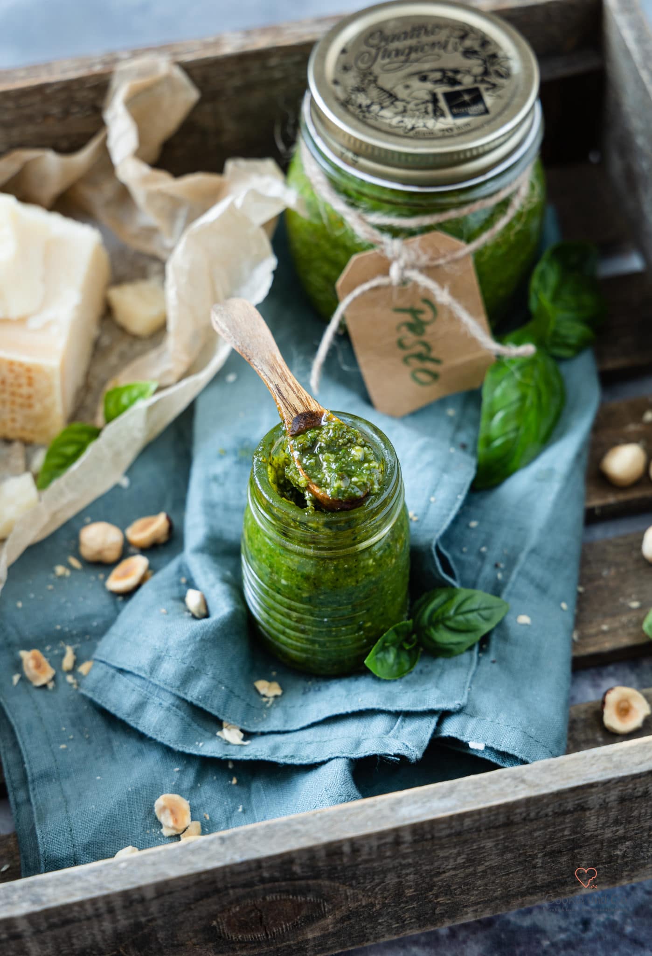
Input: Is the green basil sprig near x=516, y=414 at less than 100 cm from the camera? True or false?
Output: true
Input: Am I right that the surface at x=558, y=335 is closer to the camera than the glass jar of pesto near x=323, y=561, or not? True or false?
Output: false
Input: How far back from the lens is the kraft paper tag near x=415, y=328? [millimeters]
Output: It's about 570 mm away.
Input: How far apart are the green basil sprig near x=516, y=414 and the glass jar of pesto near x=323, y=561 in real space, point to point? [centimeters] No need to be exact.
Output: Roughly 12 cm in a straight line.
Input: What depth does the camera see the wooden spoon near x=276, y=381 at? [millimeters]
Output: It's roughly 482 mm from the lens.
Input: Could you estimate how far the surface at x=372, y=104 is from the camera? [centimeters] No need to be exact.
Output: Estimated at 54 cm.
